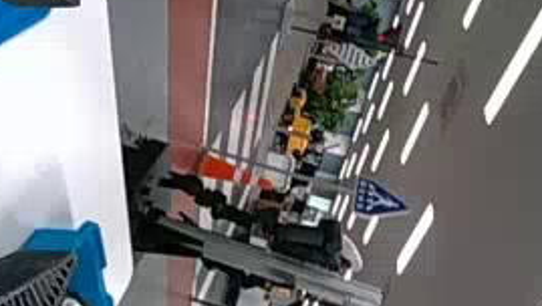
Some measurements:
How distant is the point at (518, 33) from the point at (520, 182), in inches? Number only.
68.1
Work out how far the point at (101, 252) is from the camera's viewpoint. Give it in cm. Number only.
59.5
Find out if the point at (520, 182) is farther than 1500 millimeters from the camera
yes
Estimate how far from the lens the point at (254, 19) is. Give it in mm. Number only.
5107
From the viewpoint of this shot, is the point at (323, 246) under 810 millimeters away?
no
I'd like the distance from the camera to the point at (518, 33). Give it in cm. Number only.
454.7
